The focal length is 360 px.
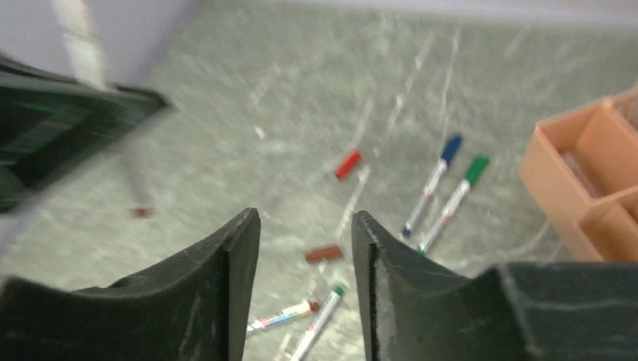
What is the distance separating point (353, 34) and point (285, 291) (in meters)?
0.411

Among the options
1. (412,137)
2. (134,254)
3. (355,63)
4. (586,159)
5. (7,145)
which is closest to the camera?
(7,145)

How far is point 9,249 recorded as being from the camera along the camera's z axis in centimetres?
57.6

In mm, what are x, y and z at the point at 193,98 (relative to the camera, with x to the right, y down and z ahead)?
(-219, -143, 614)

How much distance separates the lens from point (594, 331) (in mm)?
31

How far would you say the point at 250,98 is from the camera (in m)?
0.572

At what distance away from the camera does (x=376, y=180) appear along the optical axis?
0.443 m

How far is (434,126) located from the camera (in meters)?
0.454

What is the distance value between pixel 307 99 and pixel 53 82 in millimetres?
383

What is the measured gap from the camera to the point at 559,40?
0.460m

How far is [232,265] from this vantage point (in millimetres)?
107

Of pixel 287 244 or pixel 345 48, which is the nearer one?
pixel 287 244

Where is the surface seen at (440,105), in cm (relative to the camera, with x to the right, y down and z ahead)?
(16.0, -9.9, 46.6)

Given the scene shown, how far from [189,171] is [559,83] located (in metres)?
0.516

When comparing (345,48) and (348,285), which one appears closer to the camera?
(348,285)

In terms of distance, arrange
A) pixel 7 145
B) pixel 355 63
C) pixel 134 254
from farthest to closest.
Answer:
pixel 355 63 > pixel 134 254 > pixel 7 145

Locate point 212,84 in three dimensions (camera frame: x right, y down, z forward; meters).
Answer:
(-0.185, -0.168, 0.616)

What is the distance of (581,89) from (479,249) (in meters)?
0.238

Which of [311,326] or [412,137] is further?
[412,137]

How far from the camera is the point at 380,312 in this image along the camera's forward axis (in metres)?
0.085

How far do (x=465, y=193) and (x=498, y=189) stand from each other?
0.119ft

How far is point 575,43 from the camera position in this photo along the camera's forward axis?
1.478 ft

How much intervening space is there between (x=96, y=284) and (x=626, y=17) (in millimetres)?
782
